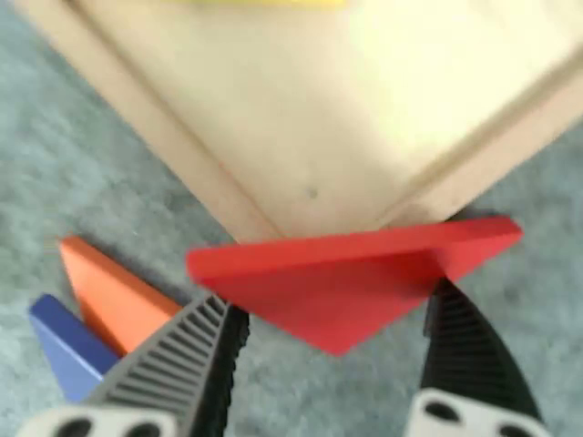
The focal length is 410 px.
1. The red triangle seen at [346, 283] is how far from the camera?
a) 5 cm
b) 3 cm
c) 10 cm
d) 18 cm
c
2. I need to know if the spot at pixel [406, 392] is closer than 30 cm to the camera.
a) Yes
b) No
a
3. Tell me the distance from the camera to the spot at pixel [39, 115].
a) 20 cm
b) 12 cm
c) 4 cm
d) 7 cm
b
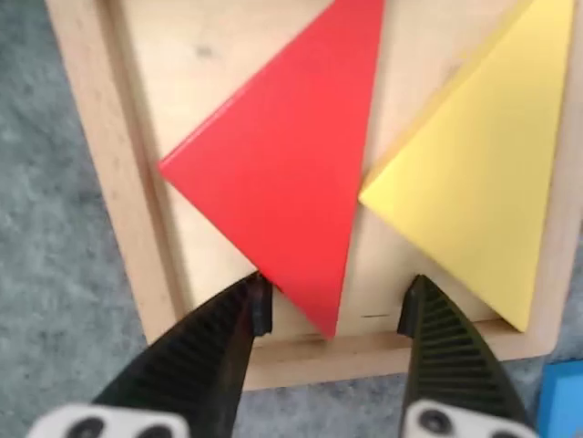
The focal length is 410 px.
4. The red triangle seen at [282, 182] is how far from the camera?
a) 6 cm
b) 11 cm
b
5. I need to know if the yellow triangle seen at [474, 182] is closer than 5.2 cm to the camera.
a) No
b) Yes
a
6. Tell me the distance from the camera to the spot at pixel [134, 30].
a) 30 cm
b) 6 cm
c) 10 cm
d) 17 cm
c
